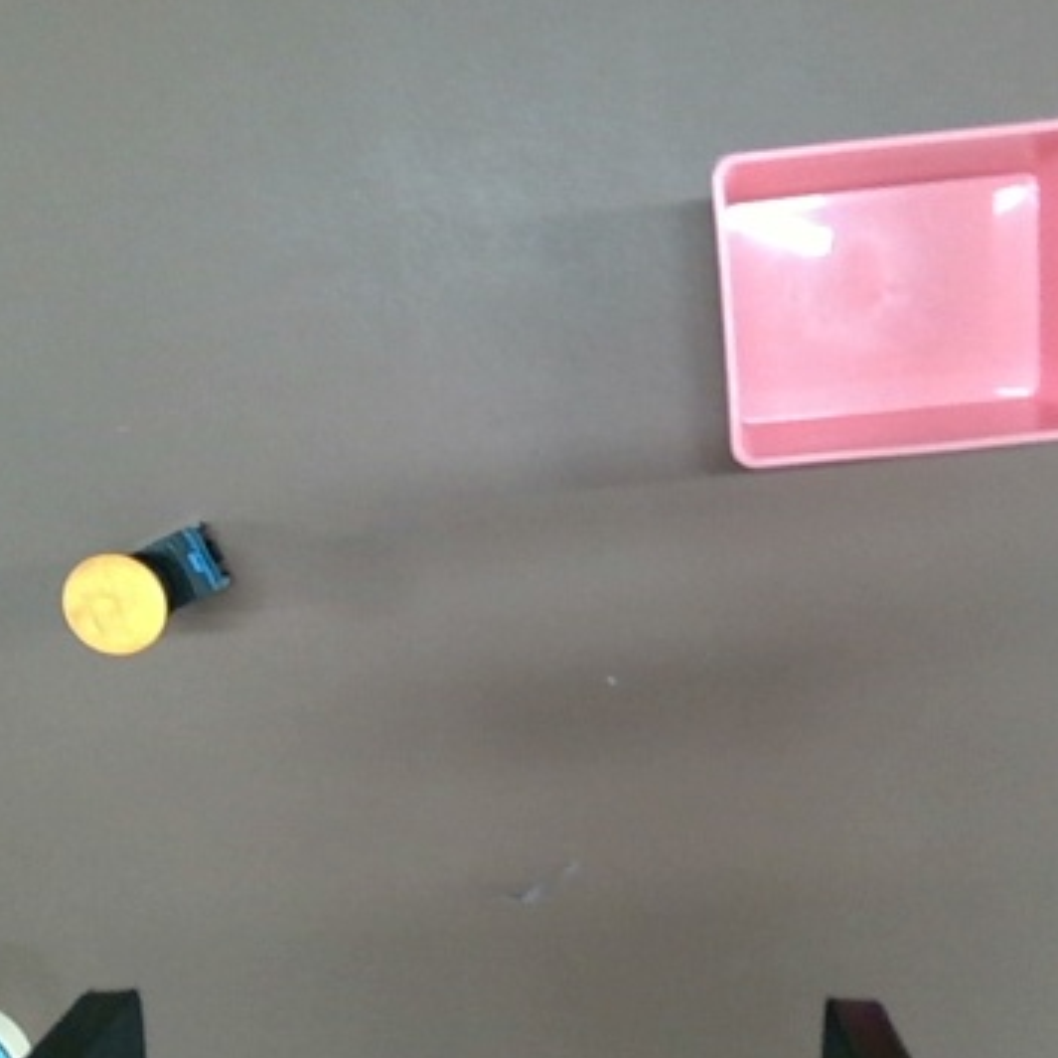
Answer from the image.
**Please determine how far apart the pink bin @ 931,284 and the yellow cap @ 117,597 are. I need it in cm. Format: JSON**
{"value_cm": 34.3}

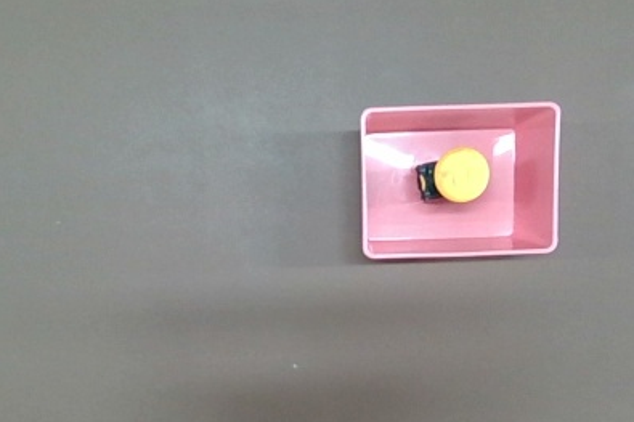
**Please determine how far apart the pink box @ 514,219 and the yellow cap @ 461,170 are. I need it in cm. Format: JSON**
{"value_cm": 10.9}

